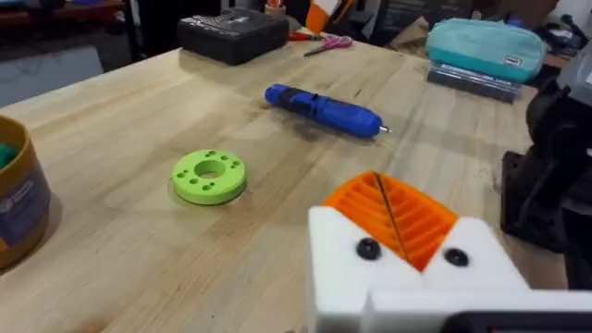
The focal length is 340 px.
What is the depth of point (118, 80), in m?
0.61
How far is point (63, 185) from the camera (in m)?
0.39
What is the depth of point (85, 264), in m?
0.31
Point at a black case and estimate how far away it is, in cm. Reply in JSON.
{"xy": [231, 33], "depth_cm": 70.2}
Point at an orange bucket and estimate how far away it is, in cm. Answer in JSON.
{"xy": [18, 203], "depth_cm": 28.3}
